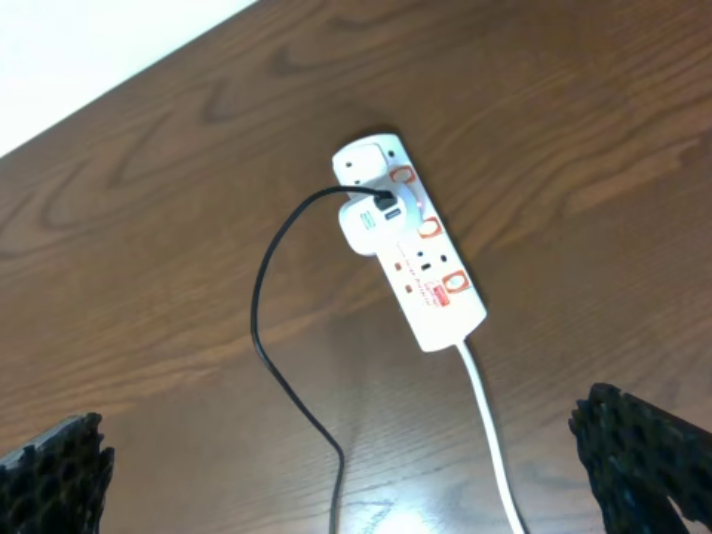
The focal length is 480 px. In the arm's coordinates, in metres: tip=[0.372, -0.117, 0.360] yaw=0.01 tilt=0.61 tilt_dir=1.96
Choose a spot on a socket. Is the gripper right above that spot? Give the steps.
Socket: at (423, 266)
Where the gripper would land: (422, 354)
Offset right in the picture ≈ 0.004 m
Offset up in the picture ≈ 0.078 m
Picture right, in the arm's axes = (cos(yaw), sin(yaw)) = (cos(0.01), sin(0.01)) = (1.000, 0.010)
Picture up, in the arm's axes = (-sin(yaw), cos(yaw)) = (-0.010, 1.000)
Move = offset right × picture right + offset up × picture up = 0.004 × (1.000, 0.010) + 0.078 × (-0.010, 1.000) = (0.003, 0.078) m
New position = tip + move = (0.372, -0.117) + (0.003, 0.078) = (0.375, -0.039) m
Length of the move = √(0.003² + 0.078²) = 0.078 m
Lined up (within 0.02 m)? 0.078 ≥ 0.02, so no
